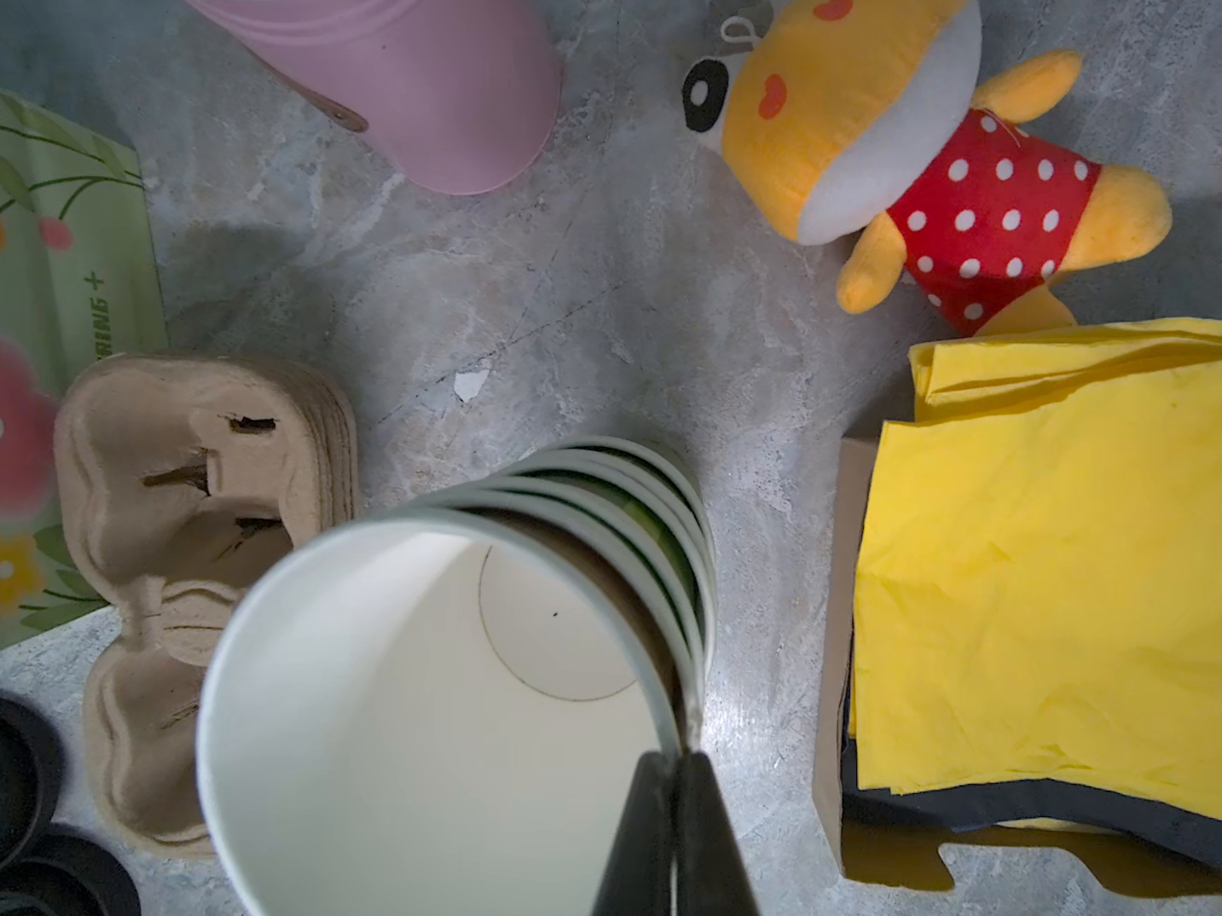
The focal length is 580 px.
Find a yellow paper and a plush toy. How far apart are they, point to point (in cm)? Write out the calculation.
Yellow paper: at (1112, 553), depth ≈ 26.9 cm
Plush toy: at (856, 134), depth ≈ 23.4 cm
Offset across the image ≈ 21.0 cm
Depth offset = 26.9 - 23.4 = 3.5 cm
Total distance = √(offset across the image² + depth offset²) = √(21.0² + 3.5²) = 21.3 cm
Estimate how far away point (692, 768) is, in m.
0.090
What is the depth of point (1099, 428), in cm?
24.3
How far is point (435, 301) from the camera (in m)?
0.311
